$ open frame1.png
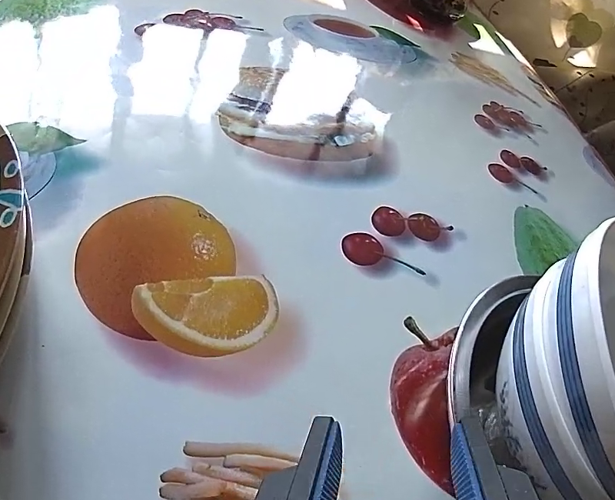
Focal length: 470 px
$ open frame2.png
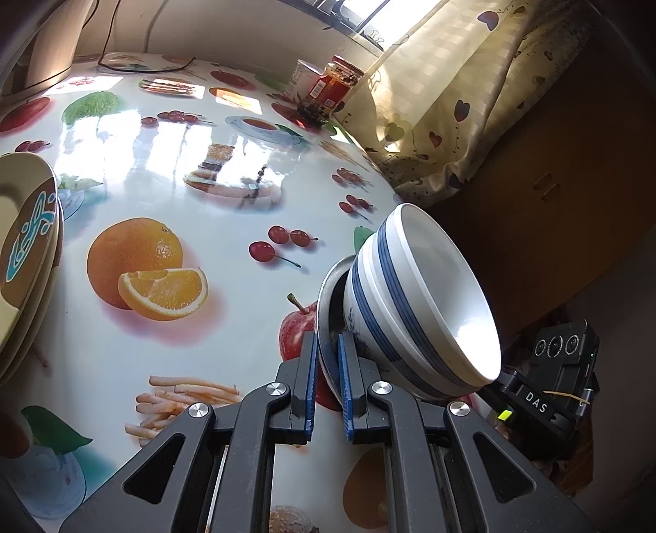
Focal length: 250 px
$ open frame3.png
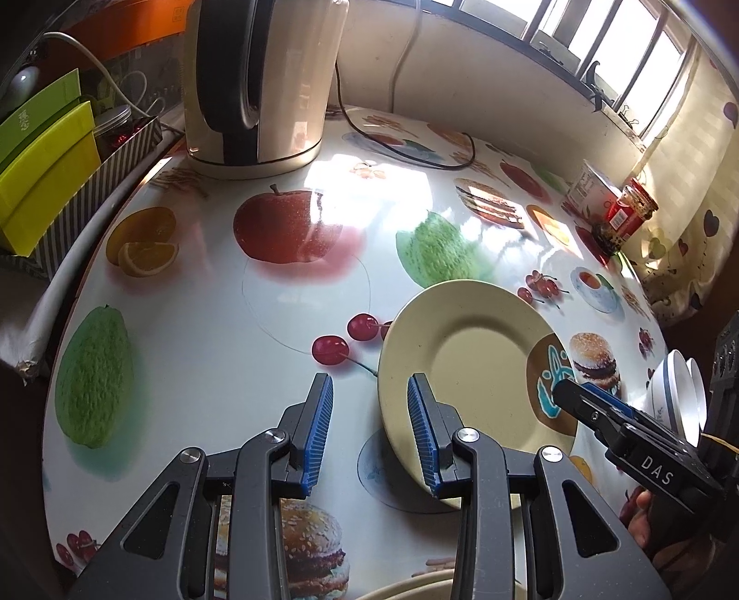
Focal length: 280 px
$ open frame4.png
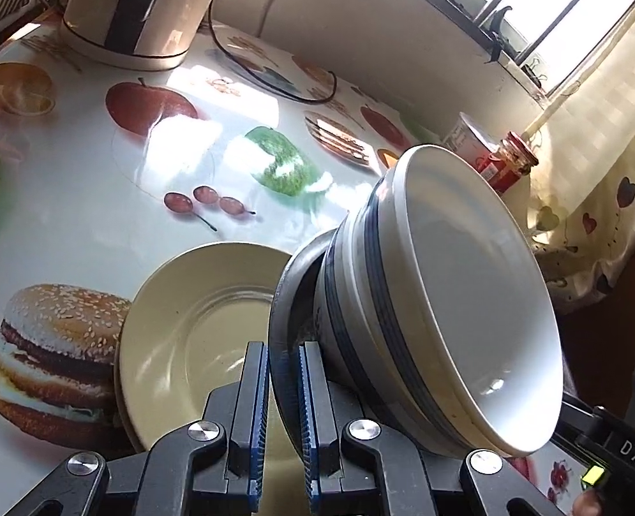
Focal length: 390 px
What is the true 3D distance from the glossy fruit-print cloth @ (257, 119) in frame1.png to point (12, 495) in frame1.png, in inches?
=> 8.1
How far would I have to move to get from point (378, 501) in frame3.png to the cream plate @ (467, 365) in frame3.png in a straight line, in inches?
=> 3.7
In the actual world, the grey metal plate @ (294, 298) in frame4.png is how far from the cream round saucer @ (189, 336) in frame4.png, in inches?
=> 3.0
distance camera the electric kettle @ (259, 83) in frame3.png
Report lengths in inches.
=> 5.7
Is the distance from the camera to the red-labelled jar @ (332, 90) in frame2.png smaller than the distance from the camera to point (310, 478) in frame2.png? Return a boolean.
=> false
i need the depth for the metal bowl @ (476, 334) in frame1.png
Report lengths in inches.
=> 6.1
